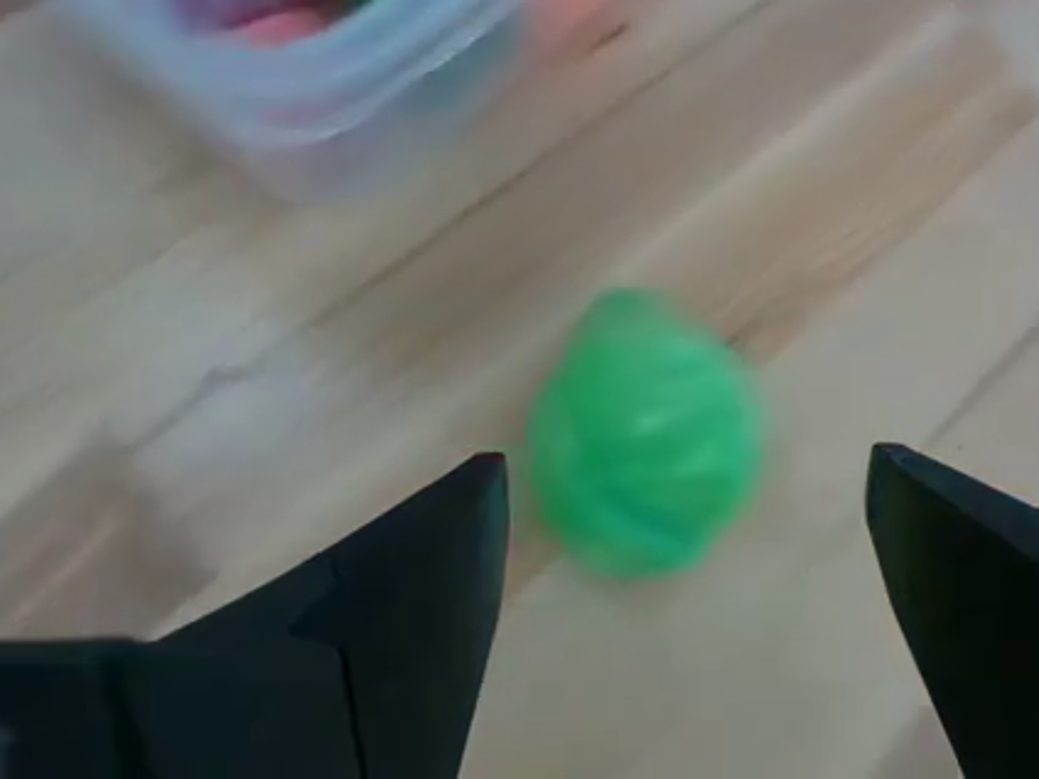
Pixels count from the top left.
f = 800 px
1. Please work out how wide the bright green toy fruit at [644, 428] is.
4.7cm
